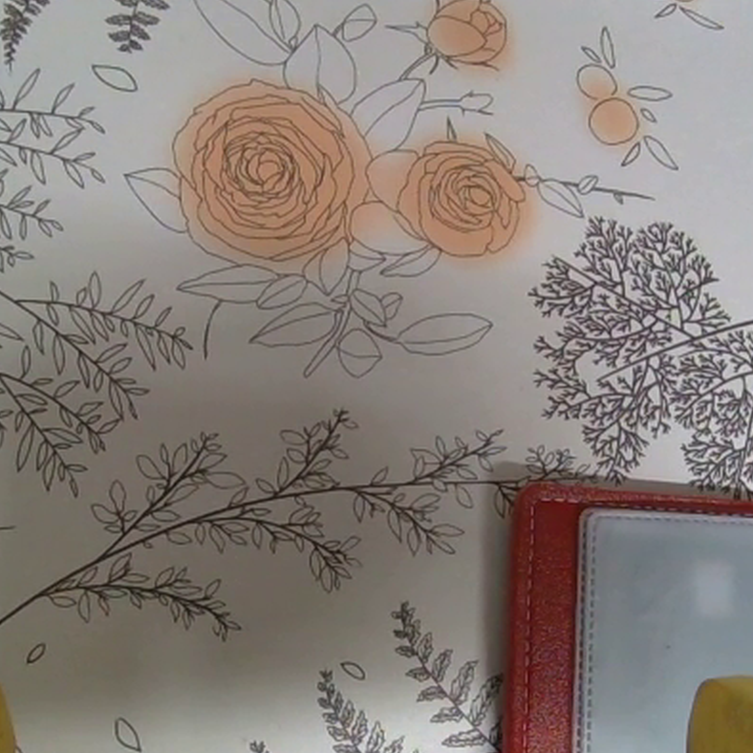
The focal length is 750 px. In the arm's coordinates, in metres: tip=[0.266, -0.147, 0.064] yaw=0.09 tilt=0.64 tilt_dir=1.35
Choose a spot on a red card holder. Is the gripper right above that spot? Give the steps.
Red card holder: at (537, 738)
Spot straight below the gripper: (317, 655)
Error right in the picture ≈ 0.043 m
Error up in the picture ≈ -0.017 m
Picture right, in the arm's axes = (cos(yaw), sin(yaw)) = (cos(0.09), sin(0.09)) = (0.996, 0.090)
Picture up, in the arm's axes = (-sin(yaw), cos(yaw)) = (-0.090, 0.996)
Move = error right × picture right + error up × picture up = 0.043 × (0.996, 0.090) + (-0.017) × (-0.090, 0.996) = (0.044, -0.013) m
Target = tip + move = (0.266, -0.147) + (0.044, -0.013) = (0.310, -0.160) m
Distance to move = √(0.044² + (-0.013)²) = 0.046 m
Lined up (within 0.02 m)? 0.046 ≥ 0.02, so no
